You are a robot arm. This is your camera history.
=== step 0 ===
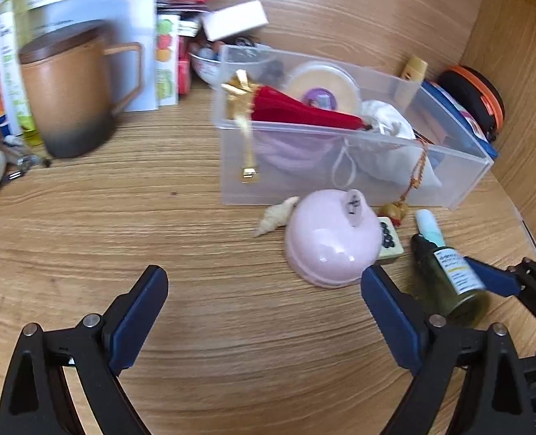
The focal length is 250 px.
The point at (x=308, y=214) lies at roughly 14.5 cm from the camera.
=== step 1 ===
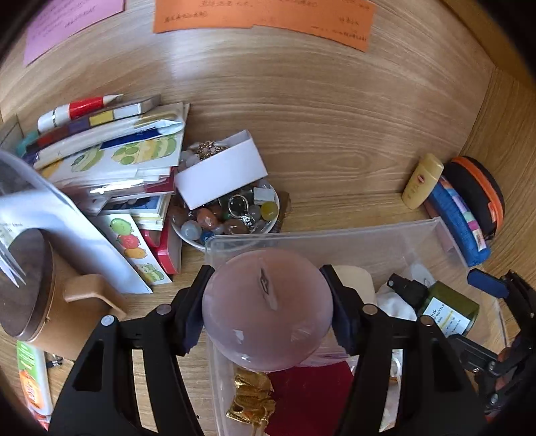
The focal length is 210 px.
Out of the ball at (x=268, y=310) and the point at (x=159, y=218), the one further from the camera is the point at (x=159, y=218).
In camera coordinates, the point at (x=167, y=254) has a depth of 15.7 cm.
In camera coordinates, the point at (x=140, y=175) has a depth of 9.6 cm.
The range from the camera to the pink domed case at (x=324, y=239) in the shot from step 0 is 13.2 cm.
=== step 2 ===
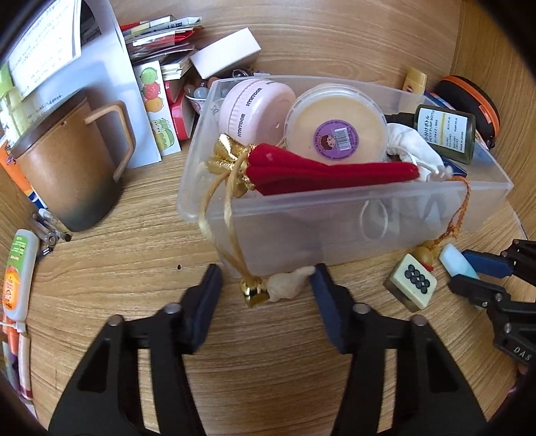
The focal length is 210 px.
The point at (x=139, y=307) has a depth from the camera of 10.9 cm.
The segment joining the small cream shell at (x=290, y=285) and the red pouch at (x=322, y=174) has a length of 7.0 cm.
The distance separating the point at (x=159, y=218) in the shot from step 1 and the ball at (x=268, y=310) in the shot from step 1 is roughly 10.0 cm.
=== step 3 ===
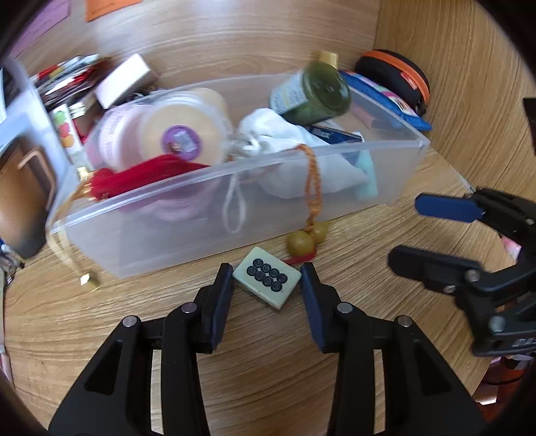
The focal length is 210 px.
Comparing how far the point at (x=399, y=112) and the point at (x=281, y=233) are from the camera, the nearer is the point at (x=281, y=233).
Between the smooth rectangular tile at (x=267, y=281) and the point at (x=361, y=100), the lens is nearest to the smooth rectangular tile at (x=267, y=281).
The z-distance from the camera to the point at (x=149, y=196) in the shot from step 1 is 12.9 cm.
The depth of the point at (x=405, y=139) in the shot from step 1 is 24.5 cm.
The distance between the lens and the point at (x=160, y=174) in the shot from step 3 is 7.3 cm.
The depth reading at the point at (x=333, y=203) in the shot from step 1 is 29.5 cm.
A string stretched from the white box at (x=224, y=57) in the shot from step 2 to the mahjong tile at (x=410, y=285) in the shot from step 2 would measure 25.9 cm.
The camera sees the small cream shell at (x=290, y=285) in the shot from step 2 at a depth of 11.1 cm.
